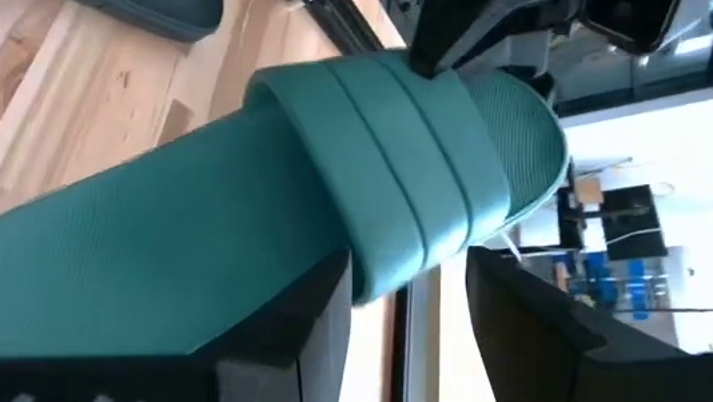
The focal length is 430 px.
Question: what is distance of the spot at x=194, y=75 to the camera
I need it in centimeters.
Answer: Roughly 35.9 cm.

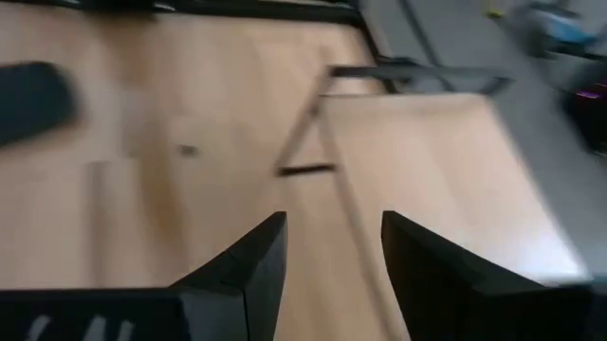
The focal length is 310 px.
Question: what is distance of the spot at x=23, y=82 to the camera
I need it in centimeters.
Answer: Roughly 29.7 cm.

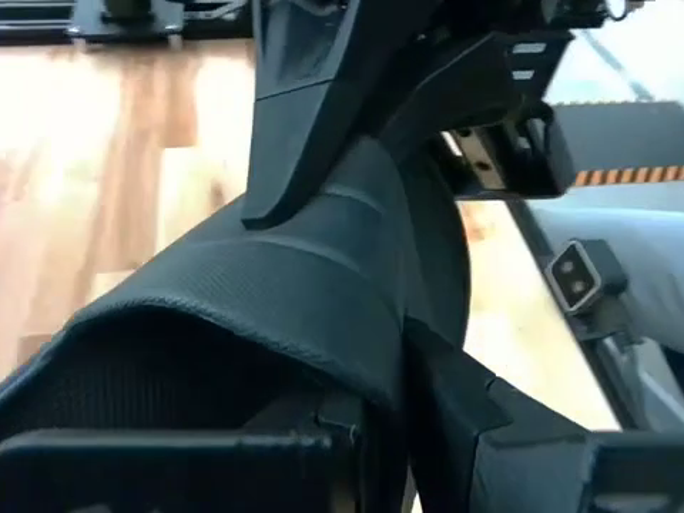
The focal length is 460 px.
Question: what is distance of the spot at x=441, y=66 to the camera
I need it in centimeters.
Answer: Roughly 13.0 cm.

